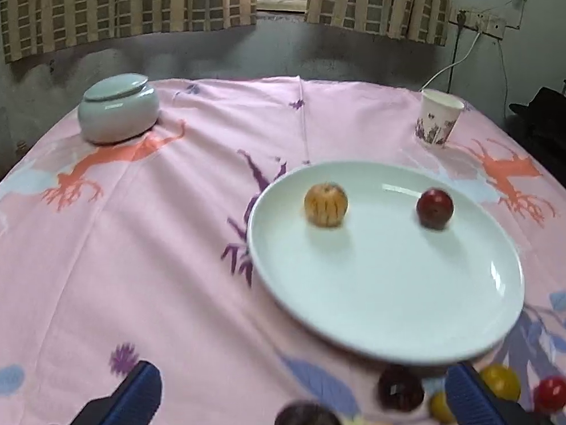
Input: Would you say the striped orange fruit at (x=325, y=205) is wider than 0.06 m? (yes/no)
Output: no
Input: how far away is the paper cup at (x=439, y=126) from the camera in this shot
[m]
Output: Depth: 0.485 m.
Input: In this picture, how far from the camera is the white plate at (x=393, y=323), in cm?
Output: Close to 26.5 cm.
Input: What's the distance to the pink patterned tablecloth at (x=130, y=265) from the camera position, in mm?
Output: Its depth is about 290 mm.
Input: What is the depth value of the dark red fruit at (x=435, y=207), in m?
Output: About 0.336 m.
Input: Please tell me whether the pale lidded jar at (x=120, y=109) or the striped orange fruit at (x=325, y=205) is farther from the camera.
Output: The pale lidded jar, I'd say.
